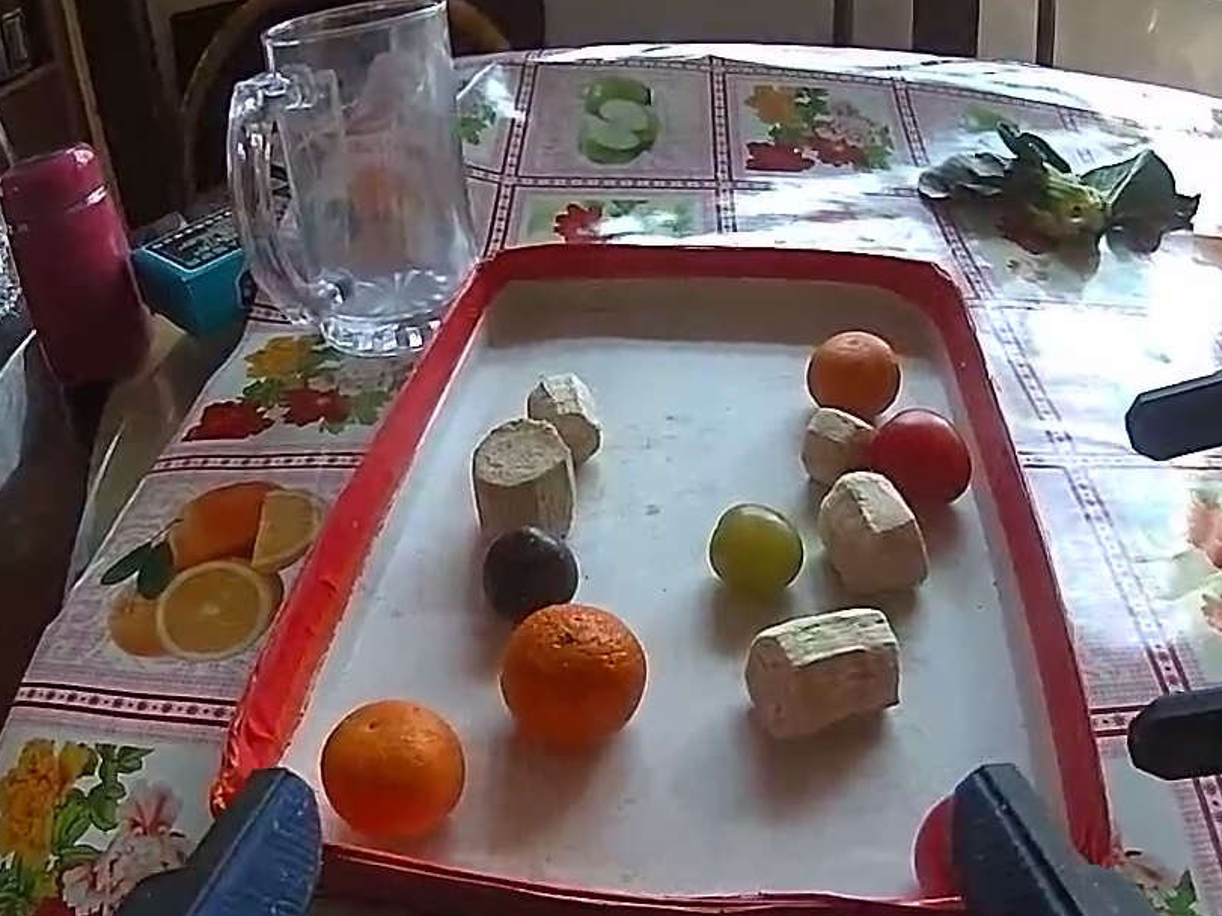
Question: Which way should I push the orange at (x=573, y=665) to get it farther from the red tomato at (x=916, y=446): left or right, from the camera's view?
Answer: Left.

Question: If the orange at (x=573, y=665) and the green fruit at (x=757, y=549) traded places in a tray, with the green fruit at (x=757, y=549) moving to where the orange at (x=573, y=665) is, which way in the image would the green fruit at (x=757, y=549) move, left or right?
Answer: Left.

